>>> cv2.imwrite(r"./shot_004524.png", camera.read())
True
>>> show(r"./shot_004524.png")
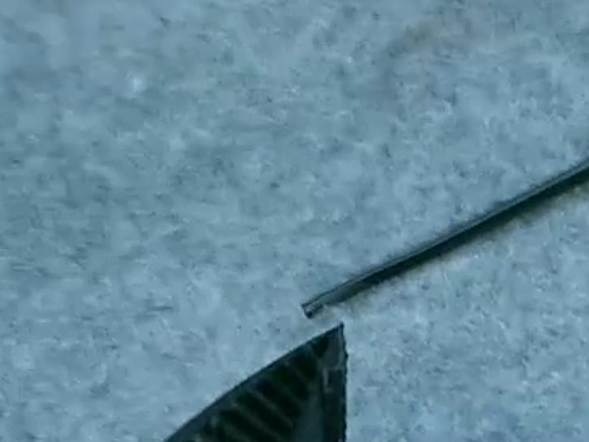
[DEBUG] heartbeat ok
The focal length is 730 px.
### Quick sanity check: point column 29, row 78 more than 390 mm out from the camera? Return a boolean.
False

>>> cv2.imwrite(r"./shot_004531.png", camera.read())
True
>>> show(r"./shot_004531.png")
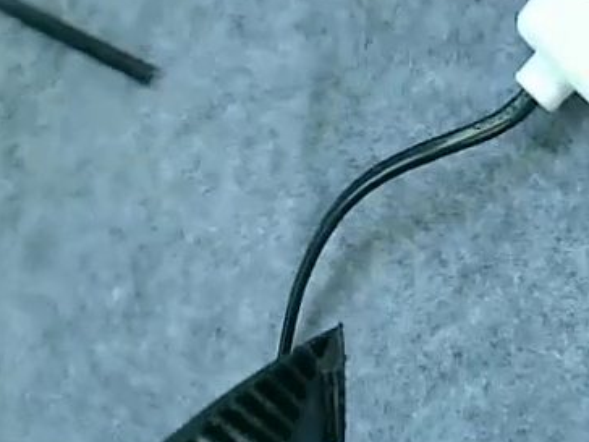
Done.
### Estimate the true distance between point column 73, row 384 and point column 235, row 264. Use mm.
78

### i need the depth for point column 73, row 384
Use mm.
248

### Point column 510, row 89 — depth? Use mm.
169

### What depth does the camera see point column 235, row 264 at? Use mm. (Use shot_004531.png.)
211

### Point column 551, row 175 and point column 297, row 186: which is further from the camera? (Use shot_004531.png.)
point column 297, row 186

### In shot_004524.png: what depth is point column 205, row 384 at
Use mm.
226

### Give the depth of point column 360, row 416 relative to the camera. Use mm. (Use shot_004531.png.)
205

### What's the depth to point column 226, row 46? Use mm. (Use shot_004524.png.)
202

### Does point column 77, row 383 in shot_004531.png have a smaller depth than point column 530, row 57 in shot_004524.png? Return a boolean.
False

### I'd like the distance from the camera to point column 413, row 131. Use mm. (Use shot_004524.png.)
194

